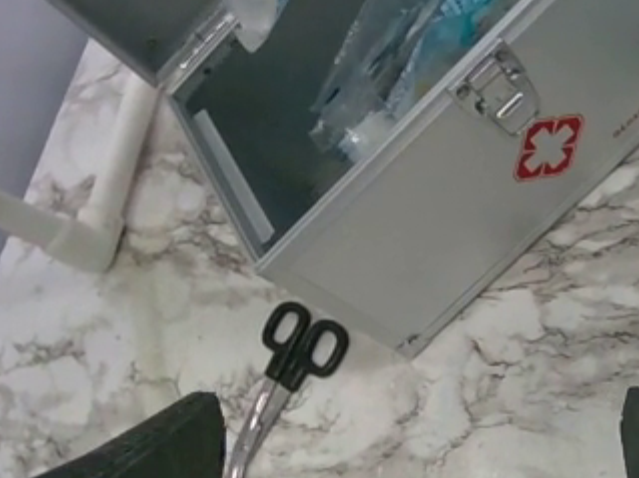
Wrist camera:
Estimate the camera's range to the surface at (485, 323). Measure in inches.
approx. 15.6 inches
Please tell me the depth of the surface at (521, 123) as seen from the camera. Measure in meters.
approx. 0.332 meters
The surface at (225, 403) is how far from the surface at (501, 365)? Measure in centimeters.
approx. 19.3 centimeters
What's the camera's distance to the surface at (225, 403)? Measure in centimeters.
approx. 49.7 centimeters
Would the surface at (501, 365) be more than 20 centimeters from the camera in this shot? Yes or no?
yes
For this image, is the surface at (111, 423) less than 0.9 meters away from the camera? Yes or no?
yes
